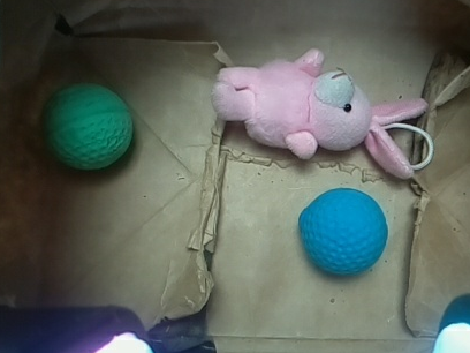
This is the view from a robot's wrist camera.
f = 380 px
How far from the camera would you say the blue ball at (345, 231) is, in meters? ~0.174 m.
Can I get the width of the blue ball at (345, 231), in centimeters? ~4.2 cm.
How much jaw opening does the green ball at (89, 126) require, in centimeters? ~3.9 cm.
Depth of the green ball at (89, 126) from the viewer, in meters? ~0.170 m.
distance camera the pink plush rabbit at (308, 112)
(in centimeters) ~18.0 cm.
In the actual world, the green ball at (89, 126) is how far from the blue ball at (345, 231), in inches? ~5.0 in.
